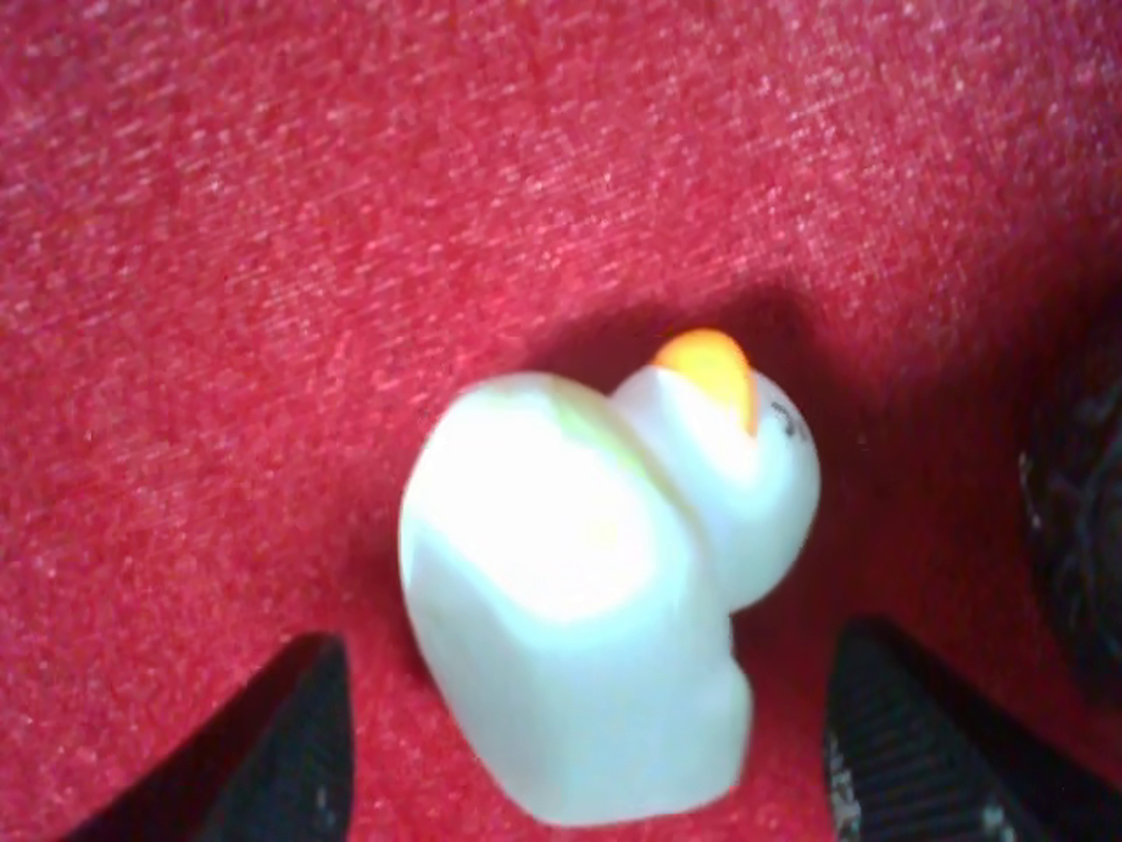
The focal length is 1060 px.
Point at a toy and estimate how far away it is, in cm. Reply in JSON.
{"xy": [586, 535], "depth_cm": 9.7}
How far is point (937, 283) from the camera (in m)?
0.116
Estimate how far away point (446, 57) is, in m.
0.112
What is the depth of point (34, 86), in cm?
11.7
